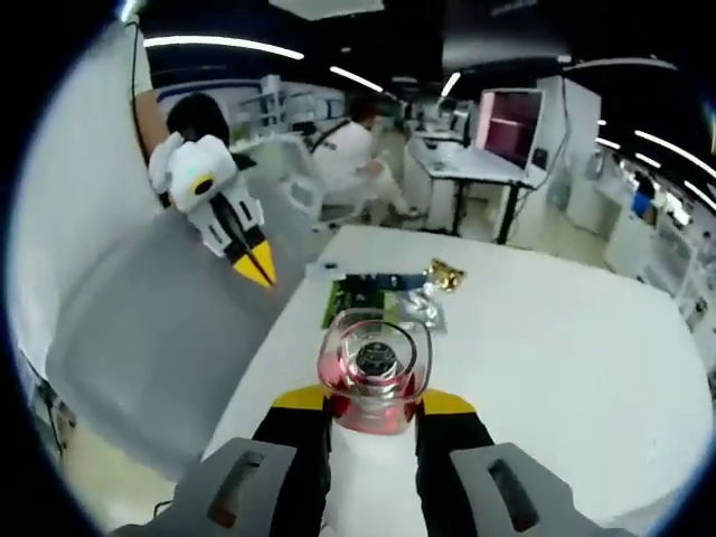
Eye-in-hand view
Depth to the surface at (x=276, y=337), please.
280 millimetres
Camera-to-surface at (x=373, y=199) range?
1555 millimetres
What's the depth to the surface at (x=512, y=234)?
1799 millimetres
